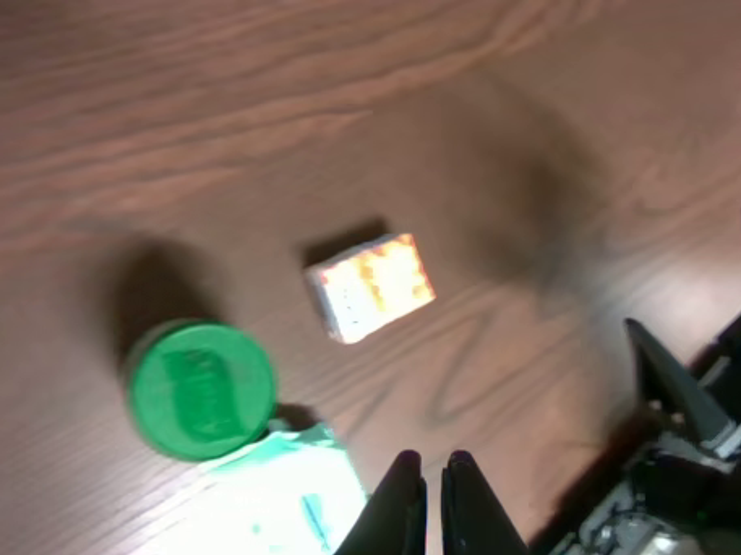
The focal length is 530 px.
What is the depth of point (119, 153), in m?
0.300
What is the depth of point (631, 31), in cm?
53.7
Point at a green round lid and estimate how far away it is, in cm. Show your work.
Pixel: (203, 387)
Edge pixels: (130, 391), (274, 391)
Span in pixels = 274 - 130 = 144 px
Real span: about 6.3 cm
Distance = focal length * real span / span in pixels = 530 * 6.3 / 144 = 23.2 cm
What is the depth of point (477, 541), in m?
0.062
